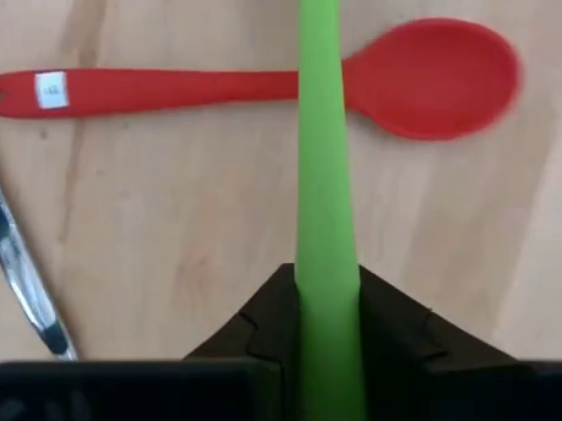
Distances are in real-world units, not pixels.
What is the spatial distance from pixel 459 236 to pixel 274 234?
7.9 cm

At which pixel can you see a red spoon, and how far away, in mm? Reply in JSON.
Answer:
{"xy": [255, 85], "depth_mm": 145}

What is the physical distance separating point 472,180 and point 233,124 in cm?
10.1

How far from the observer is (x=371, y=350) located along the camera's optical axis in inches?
3.06

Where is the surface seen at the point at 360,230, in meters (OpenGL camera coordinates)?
(0.033, -0.008, -0.166)

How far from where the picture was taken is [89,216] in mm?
160

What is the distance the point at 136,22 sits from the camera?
0.494 feet

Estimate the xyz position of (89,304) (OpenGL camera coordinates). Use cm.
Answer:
(-8.0, -3.9, -16.5)

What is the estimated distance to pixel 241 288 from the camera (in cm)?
16.7

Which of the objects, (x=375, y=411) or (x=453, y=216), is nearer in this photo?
(x=375, y=411)

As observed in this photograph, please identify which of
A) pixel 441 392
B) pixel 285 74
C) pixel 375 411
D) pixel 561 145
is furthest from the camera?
pixel 561 145

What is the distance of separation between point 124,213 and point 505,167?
0.159m

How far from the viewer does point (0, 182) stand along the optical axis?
0.511 ft

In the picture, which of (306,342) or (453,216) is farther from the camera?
(453,216)

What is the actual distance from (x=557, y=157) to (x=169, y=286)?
6.77 inches

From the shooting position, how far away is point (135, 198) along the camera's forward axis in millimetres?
160

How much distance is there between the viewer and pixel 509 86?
0.149 m

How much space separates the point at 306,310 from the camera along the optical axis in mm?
83
